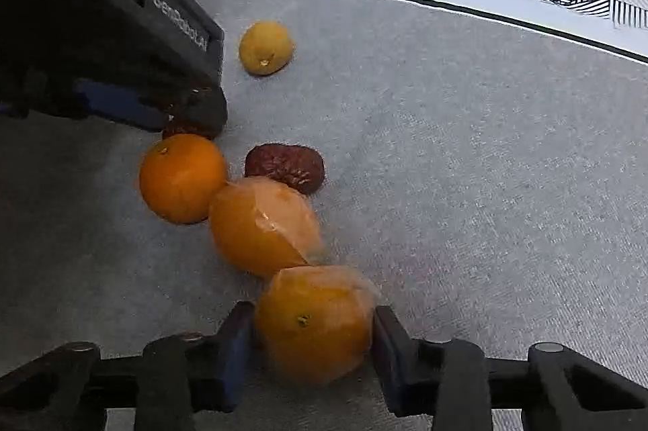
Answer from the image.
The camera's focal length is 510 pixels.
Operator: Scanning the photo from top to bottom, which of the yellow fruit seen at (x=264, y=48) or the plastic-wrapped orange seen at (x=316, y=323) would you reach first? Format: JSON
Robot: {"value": "the yellow fruit"}
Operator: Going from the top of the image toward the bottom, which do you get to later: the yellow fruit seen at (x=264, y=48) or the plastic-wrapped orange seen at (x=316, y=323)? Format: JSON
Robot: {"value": "the plastic-wrapped orange"}
